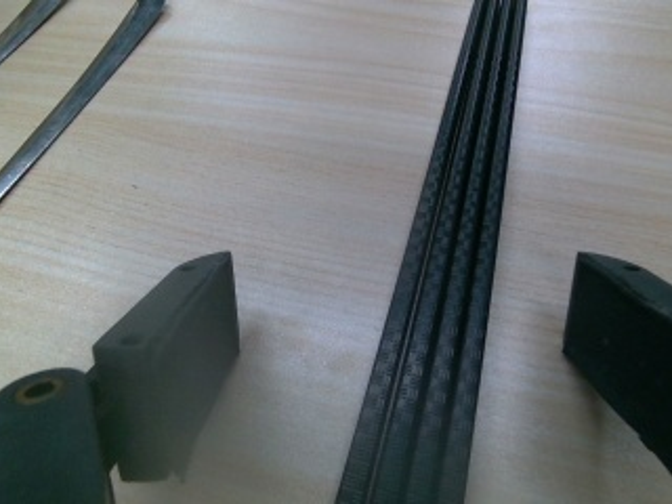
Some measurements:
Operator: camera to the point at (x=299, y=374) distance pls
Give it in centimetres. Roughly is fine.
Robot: 10 centimetres
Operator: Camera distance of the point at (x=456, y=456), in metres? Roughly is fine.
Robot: 0.09 metres
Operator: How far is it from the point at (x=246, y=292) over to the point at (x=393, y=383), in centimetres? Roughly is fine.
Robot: 4 centimetres
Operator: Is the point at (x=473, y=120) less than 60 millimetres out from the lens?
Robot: no
